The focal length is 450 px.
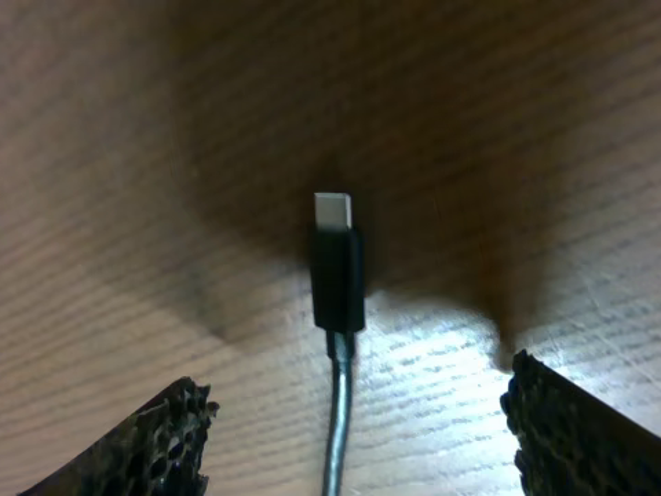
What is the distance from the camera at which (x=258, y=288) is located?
0.105 meters

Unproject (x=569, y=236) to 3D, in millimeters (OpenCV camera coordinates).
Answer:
(48, -2, 88)

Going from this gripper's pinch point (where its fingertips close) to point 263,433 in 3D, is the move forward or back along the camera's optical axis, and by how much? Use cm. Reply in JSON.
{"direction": "forward", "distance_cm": 2.7}

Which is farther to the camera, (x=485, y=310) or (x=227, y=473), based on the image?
(x=227, y=473)

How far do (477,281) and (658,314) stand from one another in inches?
1.48

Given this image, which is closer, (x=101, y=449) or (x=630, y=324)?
(x=101, y=449)

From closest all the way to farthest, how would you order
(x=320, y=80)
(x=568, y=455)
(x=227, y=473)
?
(x=568, y=455), (x=320, y=80), (x=227, y=473)

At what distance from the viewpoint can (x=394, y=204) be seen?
9.2 centimetres

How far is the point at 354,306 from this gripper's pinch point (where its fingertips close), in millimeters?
22

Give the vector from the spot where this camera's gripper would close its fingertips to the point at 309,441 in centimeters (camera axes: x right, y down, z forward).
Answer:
(-0.8, 1.7, 2.5)

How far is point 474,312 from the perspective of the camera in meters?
0.097

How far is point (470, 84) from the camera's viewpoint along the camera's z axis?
81mm

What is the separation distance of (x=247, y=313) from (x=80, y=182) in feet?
0.161

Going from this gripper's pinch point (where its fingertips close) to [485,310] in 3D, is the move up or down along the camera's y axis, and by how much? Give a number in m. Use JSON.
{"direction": "up", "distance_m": 0.021}

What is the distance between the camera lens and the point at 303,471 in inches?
4.88

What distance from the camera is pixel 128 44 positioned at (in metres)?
0.091

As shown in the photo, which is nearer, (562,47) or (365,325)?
(562,47)

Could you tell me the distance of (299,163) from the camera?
0.304ft

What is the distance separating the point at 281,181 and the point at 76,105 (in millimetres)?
48

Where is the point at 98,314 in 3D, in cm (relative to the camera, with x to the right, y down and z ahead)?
(-6.0, 1.7, 11.7)

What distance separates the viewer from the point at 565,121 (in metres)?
0.081

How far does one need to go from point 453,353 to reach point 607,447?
0.138 feet

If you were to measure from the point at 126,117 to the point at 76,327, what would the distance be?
59 millimetres

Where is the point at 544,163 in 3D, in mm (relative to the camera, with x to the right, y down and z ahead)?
(41, -16, 84)

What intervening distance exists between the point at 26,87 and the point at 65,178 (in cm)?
2.0

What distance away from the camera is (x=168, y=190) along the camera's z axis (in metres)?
0.100

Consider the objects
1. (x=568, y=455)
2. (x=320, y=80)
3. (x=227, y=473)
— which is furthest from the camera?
(x=227, y=473)
